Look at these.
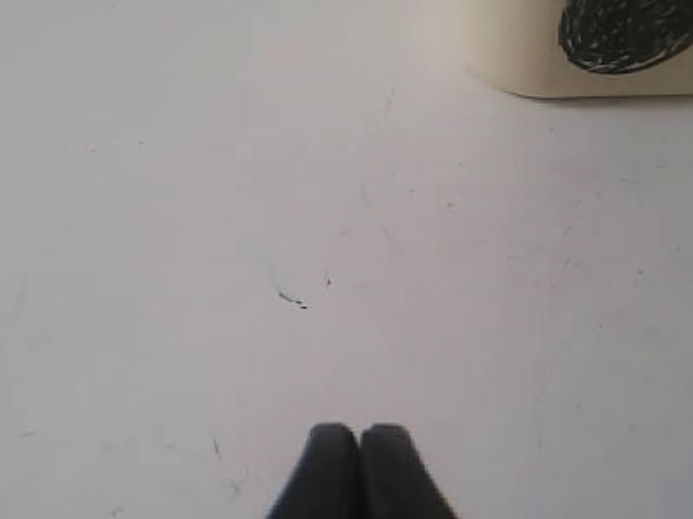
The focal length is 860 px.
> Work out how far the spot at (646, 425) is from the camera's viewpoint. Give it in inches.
10.9 inches or so.
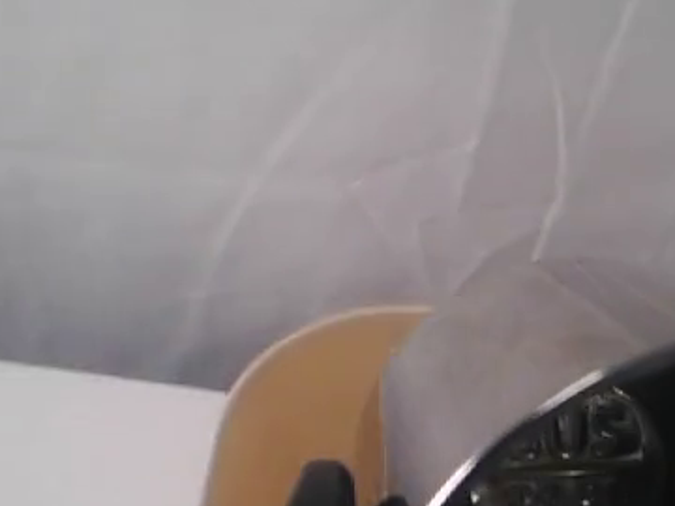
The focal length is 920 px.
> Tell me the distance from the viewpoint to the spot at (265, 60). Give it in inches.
It's 14.8 inches away.
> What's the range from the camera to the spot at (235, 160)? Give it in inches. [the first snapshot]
It's roughly 15.2 inches from the lens.
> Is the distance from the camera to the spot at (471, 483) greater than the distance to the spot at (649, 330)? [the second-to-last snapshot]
no
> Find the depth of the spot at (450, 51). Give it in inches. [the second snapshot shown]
It's roughly 14.4 inches from the lens.
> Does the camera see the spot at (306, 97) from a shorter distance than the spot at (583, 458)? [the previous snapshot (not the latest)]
no
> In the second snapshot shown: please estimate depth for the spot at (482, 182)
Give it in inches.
Roughly 16.0 inches from the viewpoint.
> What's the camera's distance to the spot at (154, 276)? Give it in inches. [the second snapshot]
It's roughly 18.0 inches from the lens.
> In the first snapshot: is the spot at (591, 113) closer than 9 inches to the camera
no
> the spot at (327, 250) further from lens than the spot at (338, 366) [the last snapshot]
yes
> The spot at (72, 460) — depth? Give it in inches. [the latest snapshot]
Roughly 15.0 inches from the viewpoint.
